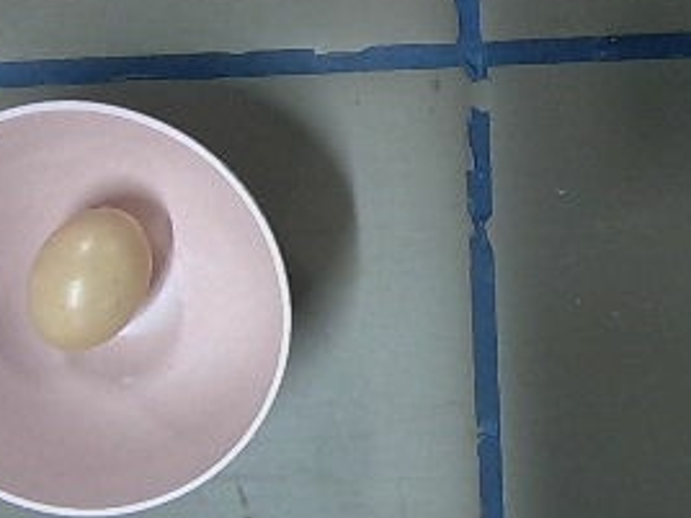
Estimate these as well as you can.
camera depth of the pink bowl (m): 0.47
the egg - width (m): 0.05
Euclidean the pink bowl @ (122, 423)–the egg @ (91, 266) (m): 0.07
